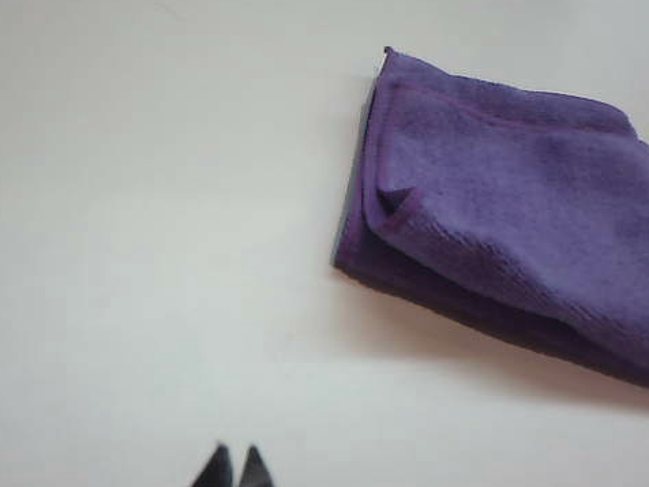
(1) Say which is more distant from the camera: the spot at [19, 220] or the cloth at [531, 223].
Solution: I'd go with the cloth at [531, 223].
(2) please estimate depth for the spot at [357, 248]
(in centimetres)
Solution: 23.9 centimetres, roughly.
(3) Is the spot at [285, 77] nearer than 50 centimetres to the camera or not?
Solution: yes
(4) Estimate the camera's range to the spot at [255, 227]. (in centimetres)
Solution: Its depth is about 25.0 centimetres.
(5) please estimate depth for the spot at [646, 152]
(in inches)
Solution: It's about 12.3 inches away.
